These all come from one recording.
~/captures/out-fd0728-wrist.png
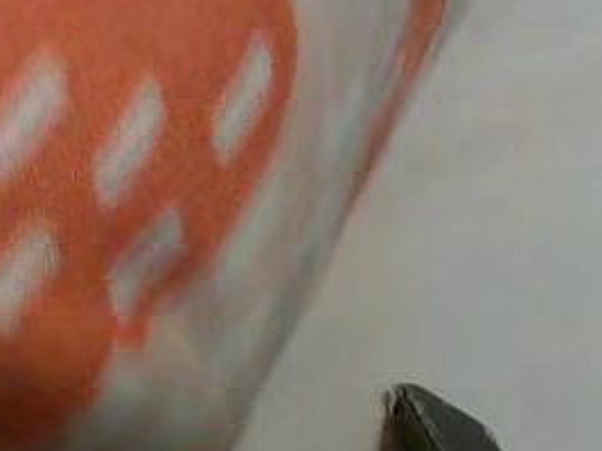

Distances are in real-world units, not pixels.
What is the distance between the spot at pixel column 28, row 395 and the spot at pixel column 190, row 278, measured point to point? ~1.8 cm
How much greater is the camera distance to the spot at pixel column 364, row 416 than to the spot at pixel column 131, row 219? ~4.3 cm
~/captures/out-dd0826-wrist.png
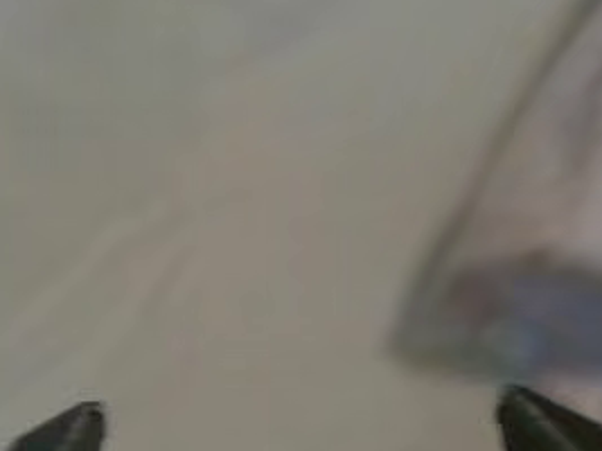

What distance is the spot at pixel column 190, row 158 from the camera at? ~19.9 cm
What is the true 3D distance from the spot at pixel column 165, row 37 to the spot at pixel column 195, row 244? ~7.3 cm
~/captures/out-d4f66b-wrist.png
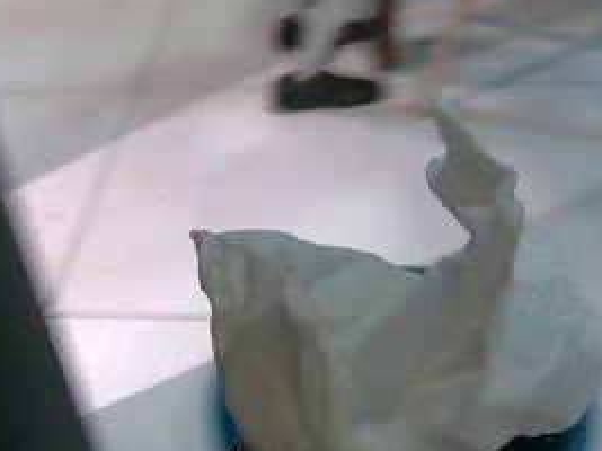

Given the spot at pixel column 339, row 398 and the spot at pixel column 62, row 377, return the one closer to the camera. The spot at pixel column 339, row 398
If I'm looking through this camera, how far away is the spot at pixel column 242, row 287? ~8.6 cm
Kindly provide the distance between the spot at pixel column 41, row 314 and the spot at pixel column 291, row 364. ~58.8 cm
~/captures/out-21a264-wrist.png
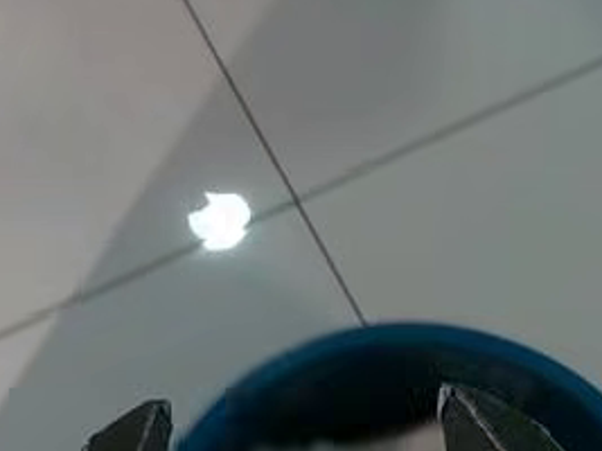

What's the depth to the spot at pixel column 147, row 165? ~82.4 cm
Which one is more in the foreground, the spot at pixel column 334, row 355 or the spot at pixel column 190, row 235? The spot at pixel column 334, row 355
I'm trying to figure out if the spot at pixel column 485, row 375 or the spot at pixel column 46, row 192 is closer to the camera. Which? The spot at pixel column 485, row 375
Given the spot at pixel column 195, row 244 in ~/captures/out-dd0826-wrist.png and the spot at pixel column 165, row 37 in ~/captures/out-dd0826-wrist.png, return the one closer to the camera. The spot at pixel column 195, row 244 in ~/captures/out-dd0826-wrist.png
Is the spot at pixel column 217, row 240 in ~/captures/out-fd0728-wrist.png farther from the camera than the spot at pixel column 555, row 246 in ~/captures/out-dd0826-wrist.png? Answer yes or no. No
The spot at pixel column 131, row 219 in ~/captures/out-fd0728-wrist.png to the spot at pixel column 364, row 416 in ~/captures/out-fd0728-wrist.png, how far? ~5.3 cm
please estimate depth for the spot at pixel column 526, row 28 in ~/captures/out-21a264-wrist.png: ~87.6 cm
